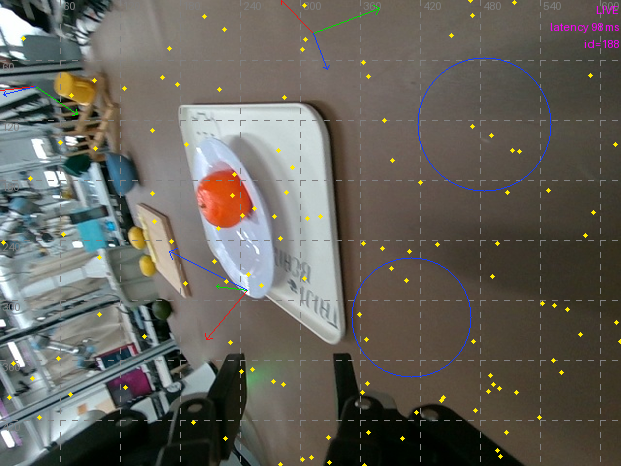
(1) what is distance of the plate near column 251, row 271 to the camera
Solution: ~54.4 centimeters
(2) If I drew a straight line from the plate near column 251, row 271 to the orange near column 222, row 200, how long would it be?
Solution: ~12.3 centimeters
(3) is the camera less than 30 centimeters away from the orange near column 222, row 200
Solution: no
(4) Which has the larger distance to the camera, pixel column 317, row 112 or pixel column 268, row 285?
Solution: pixel column 268, row 285
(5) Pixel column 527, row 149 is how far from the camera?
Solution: ~20.4 centimeters
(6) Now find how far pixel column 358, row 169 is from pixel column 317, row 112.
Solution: ~6.3 centimeters
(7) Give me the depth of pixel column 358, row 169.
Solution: ~32.2 centimeters
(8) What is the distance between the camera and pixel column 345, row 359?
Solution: ~15.0 centimeters
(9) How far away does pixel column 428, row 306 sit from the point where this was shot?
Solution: ~30.3 centimeters
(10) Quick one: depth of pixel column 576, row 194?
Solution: ~19.2 centimeters
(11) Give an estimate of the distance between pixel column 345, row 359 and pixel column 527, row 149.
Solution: ~15.3 centimeters
